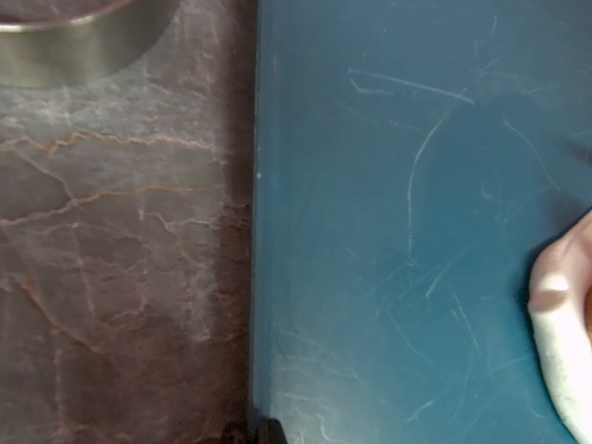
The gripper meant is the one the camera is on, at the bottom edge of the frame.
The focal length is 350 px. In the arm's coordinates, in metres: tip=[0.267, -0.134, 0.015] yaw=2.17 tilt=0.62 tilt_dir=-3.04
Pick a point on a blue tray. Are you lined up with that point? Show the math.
Blue tray: at (404, 199)
Going straight down, the gripper lands at: (250, 433)
Error right in the image ≈ 0.051 m
Error up in the image ≈ 0.064 m
Image right, in the arm's axes = (cos(yaw), sin(yaw)) = (cos(2.17), sin(2.17)) = (-0.564, 0.826)
Image up, in the arm's axes = (-sin(yaw), cos(yaw)) = (-0.826, -0.564)
Move = error right × image right + error up × image up = 0.051 × (-0.564, 0.826) + 0.064 × (-0.826, -0.564) = (-0.082, 0.006) m
Goal = tip + move = (0.267, -0.134) + (-0.082, 0.006) = (0.185, -0.128) m
Distance to move = √((-0.082)² + 0.006²) = 0.082 m
Lined up (within 0.02 m)? 0.082 ≥ 0.02, so no
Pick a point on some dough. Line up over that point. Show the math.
Dough: at (567, 362)
Going straight down, the gripper lands at: (250, 433)
Error right in the image ≈ 0.110 m
Error up in the image ≈ 0.012 m
Image right, in the arm's axes = (cos(yaw), sin(yaw)) = (cos(2.17), sin(2.17)) = (-0.564, 0.826)
Image up, in the arm's axes = (-sin(yaw), cos(yaw)) = (-0.826, -0.564)
Move = error right × image right + error up × image up = 0.110 × (-0.564, 0.826) + 0.012 × (-0.826, -0.564) = (-0.072, 0.084) m
Goal = tip + move = (0.267, -0.134) + (-0.072, 0.084) = (0.195, -0.050) m
Distance to move = √((-0.072)² + 0.084²) = 0.111 m
Lined up already (within 0.02 m)? 0.111 ≥ 0.02, so no
